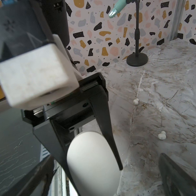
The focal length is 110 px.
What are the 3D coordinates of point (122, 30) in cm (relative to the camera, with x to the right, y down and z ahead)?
(14.0, -35.3, 59.9)

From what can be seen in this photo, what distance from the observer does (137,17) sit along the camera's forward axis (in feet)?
1.482

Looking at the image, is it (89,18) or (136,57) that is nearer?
(89,18)

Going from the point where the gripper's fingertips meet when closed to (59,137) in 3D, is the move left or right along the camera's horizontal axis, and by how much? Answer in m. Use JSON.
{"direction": "left", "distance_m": 0.047}

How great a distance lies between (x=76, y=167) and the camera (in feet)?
0.322

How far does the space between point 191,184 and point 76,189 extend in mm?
91

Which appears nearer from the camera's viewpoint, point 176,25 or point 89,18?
point 89,18

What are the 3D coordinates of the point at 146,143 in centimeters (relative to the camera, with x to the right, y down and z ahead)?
(14.5, 12.5, 31.5)

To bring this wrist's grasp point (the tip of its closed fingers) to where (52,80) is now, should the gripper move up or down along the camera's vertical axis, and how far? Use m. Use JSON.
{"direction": "up", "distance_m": 0.058}

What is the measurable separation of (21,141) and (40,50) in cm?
48.6

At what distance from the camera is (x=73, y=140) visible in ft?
0.336

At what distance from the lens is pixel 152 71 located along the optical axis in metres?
0.506

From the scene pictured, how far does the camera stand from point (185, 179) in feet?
0.204

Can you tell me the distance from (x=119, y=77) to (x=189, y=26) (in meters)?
0.492

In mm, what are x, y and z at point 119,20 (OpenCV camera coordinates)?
(118, -379, 568)

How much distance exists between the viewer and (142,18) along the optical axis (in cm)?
58.0

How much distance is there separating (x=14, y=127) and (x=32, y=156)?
182mm

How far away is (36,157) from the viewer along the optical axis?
37.3cm

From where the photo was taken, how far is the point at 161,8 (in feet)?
1.872

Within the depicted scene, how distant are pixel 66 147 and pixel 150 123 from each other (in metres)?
0.310

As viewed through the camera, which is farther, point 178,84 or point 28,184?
point 178,84

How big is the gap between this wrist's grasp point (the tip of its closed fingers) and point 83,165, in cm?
2.2

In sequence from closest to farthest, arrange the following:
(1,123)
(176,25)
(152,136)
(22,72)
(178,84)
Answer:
(22,72) < (152,136) < (178,84) < (1,123) < (176,25)

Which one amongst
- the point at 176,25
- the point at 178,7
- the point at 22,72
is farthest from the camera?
the point at 176,25

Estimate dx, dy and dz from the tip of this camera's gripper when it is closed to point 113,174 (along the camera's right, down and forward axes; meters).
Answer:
(0.006, 0.013, 0.001)

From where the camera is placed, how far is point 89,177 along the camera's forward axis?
96 mm

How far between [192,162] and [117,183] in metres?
0.285
